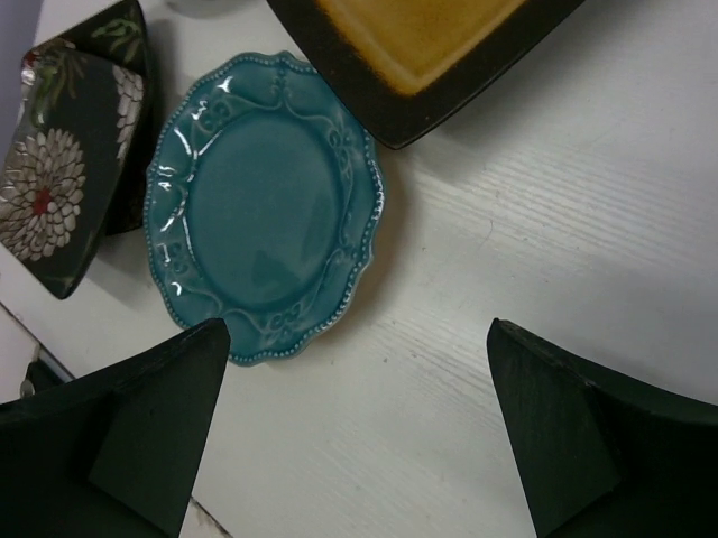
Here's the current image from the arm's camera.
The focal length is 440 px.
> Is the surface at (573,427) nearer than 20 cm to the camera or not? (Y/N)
Y
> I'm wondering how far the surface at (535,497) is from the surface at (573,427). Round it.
3 cm
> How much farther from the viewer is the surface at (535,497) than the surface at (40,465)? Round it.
4 cm
